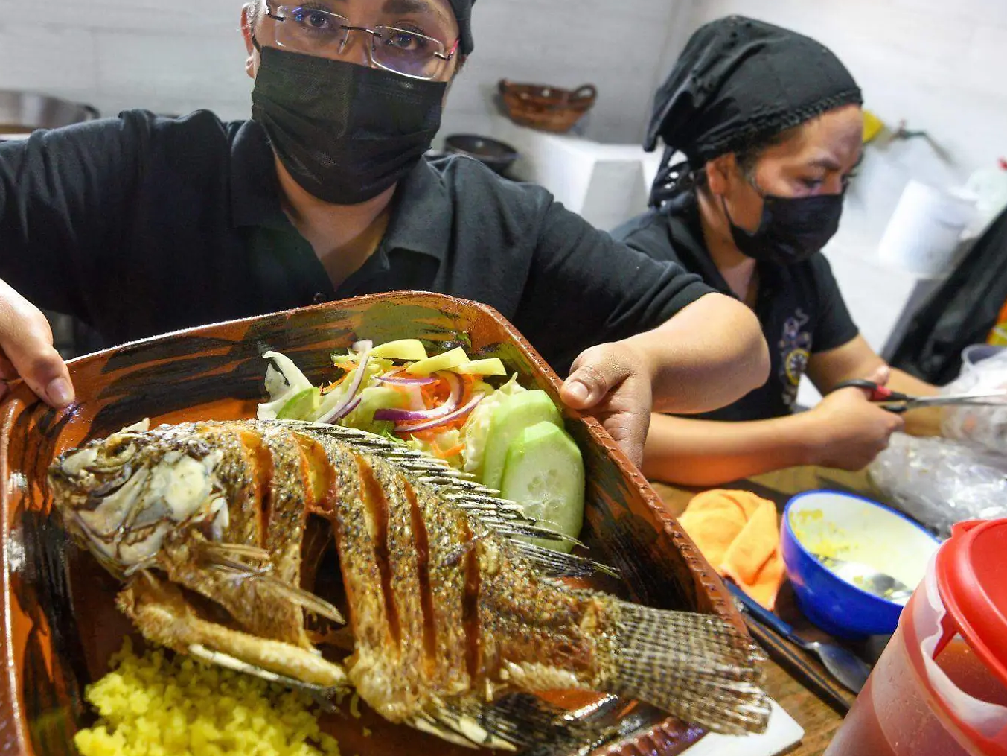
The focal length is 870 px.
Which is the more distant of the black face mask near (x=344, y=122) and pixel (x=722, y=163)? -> pixel (x=722, y=163)
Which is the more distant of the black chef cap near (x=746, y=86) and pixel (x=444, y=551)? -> black chef cap near (x=746, y=86)
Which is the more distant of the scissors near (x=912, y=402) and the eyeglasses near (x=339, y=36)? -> scissors
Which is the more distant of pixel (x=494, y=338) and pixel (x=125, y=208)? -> pixel (x=125, y=208)
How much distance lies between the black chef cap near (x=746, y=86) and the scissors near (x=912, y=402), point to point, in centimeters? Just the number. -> 37.0
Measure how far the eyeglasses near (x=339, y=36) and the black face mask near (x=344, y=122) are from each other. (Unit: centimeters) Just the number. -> 6.3
